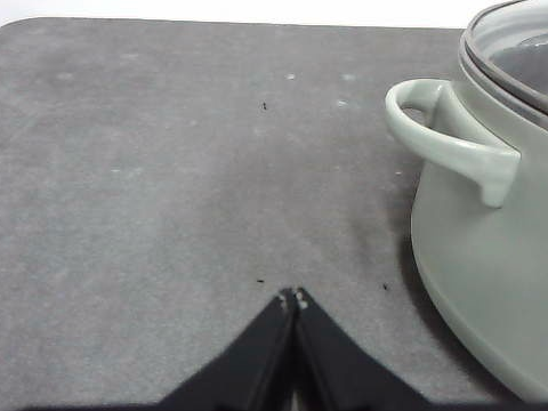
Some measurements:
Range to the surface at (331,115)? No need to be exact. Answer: 0.49 m
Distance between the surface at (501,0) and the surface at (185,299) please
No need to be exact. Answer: 0.66 m
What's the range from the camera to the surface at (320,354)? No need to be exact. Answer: 0.09 m
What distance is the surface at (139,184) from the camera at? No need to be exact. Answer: 0.38 m
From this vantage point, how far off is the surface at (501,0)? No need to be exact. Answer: 0.72 m
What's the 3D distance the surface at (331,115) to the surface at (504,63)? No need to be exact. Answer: 0.22 m
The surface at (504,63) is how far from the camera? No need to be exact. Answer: 0.28 m
